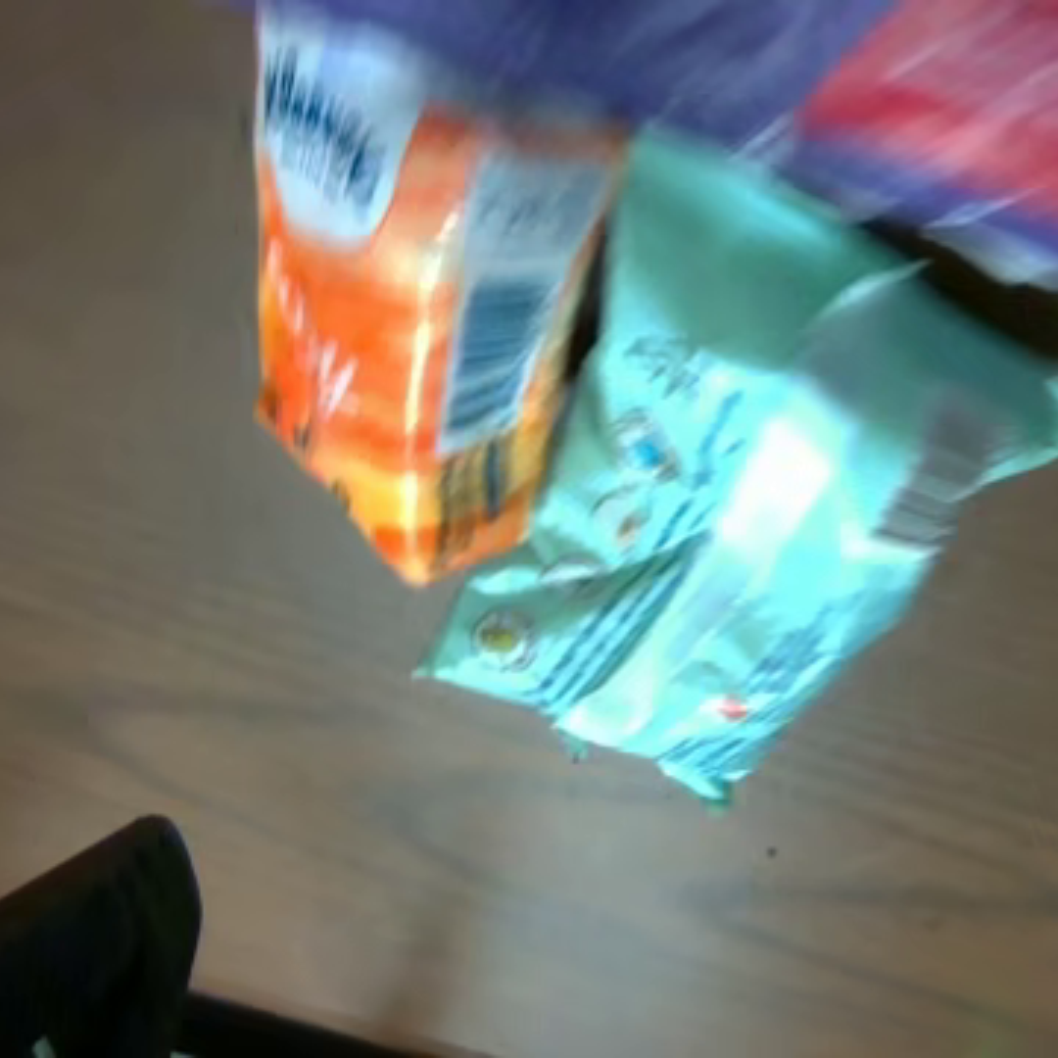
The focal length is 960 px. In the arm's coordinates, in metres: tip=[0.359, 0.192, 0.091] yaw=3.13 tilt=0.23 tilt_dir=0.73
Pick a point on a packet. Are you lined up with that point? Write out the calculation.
Packet: pixel (800, 409)
Where the gripper would land: (718, 514)
Error right in the image: about 0.011 m
Error up in the image: about 0.020 m
Image right, in the arm's axes = (cos(yaw), sin(yaw)) = (cos(3.13), sin(3.13)) = (-1.000, 0.012)
Image up, in the arm's axes = (-sin(yaw), cos(yaw)) = (-0.012, -1.000)
Move = error right * image right + error up * image up = 0.011 * (-1.000, 0.012) + 0.020 * (-0.012, -1.000) = (-0.011, -0.020) m
Goal = tip + move = (0.359, 0.192) + (-0.011, -0.020) = (0.348, 0.172) m
Length of the move = sqrt((-0.011)^2 + (-0.020)^2) = 0.023 m
Lined up (within 0.02 m)? 0.023 >= 0.02, so no
